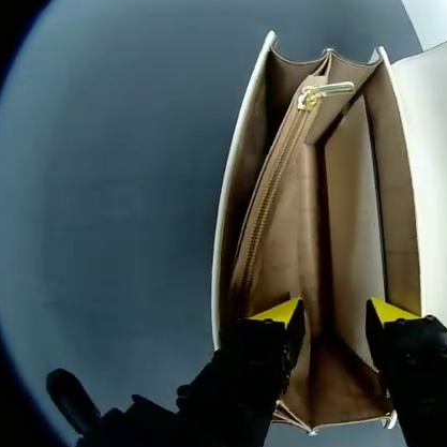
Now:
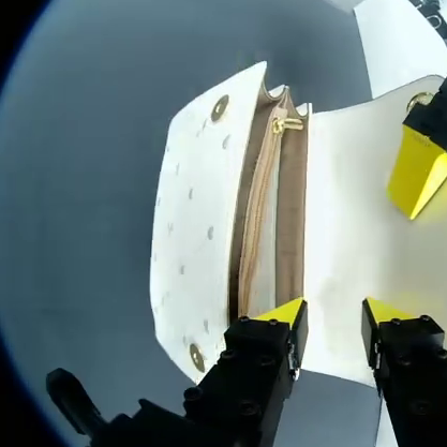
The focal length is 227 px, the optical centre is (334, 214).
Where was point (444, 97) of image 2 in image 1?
moved
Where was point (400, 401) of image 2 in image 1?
on the gripper
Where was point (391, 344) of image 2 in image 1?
on the gripper
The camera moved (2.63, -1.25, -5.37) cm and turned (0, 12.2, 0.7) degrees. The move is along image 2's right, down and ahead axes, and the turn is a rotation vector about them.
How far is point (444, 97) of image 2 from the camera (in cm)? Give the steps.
Same point in image 1: it moved, so can't triangulate
Depth by eye ≈ 8.5 cm
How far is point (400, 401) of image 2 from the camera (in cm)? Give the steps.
Same point in image 1: it moves with the camera, so can't triangulate
Depth by eye ≈ 4.7 cm
